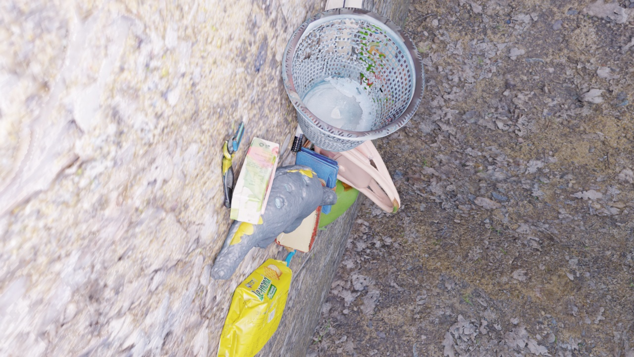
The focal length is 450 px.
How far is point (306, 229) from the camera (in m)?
0.93
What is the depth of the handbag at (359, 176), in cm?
100.6
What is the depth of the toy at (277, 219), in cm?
76.4
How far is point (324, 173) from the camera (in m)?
0.97
